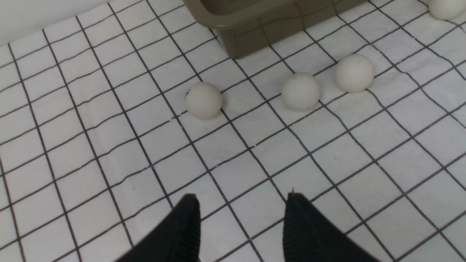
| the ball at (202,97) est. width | 39 mm |
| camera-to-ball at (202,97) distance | 336 mm |
